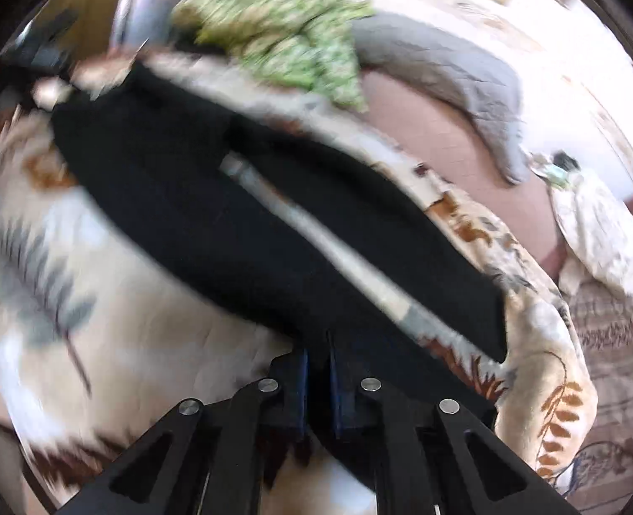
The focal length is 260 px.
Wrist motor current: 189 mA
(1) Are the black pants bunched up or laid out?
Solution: Laid out
(2) So which is further, the leaf-patterned blanket at x=134, y=332 or the point at x=448, y=68?
Solution: Farther: the point at x=448, y=68
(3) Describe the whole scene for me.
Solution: A pair of black pants is spread out on a cream bedding piece printed with leaves and animals. Behind it are a green patterned cloth, a grey cushion-like item and something pink, with more pale fabric to the right. The dark jaws of a gripper reach in from the bottom edge.
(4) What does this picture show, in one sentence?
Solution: A dark gripper is positioned over black pants lying on leaf-printed bedding, with other soft fabrics around them.
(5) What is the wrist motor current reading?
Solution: The wrist motor current is 189 mA.
